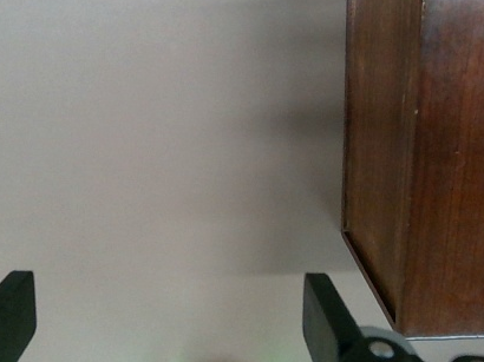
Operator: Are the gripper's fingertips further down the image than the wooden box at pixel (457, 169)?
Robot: yes
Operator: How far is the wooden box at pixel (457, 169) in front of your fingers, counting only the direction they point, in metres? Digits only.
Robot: 0.229
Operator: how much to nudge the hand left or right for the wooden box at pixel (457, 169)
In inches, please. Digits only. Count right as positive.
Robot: +9.2
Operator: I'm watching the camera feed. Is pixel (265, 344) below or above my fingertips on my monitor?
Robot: below
